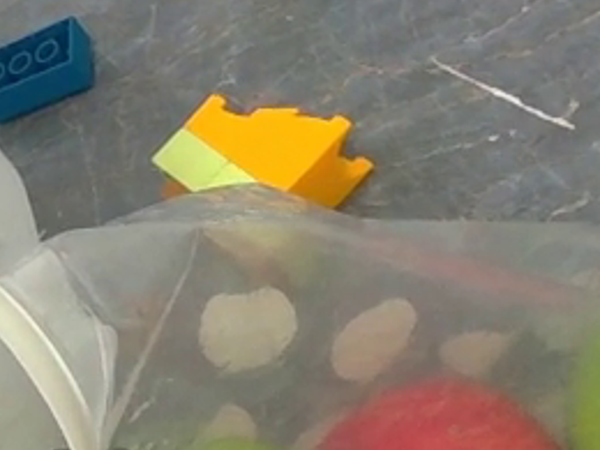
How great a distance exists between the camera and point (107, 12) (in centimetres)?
52.8

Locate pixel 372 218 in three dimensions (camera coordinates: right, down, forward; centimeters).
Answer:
(2.6, -0.2, 40.6)

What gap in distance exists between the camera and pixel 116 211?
45.5 cm

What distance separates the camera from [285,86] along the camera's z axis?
1.498 ft

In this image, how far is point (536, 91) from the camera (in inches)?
16.16

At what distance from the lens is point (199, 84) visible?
478 millimetres

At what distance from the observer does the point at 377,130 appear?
42.7 cm

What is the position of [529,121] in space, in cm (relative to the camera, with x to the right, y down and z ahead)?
(8.3, -3.7, 40.4)

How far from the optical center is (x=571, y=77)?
16.08 inches

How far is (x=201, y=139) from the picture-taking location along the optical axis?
415mm

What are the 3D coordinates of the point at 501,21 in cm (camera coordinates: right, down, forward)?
(7.7, -7.9, 43.4)

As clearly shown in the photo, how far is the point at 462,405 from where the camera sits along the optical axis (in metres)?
0.30
